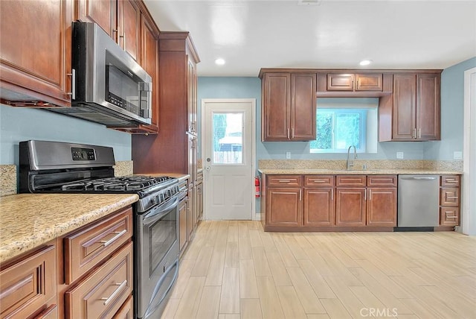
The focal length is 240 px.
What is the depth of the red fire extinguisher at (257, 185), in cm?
408.2
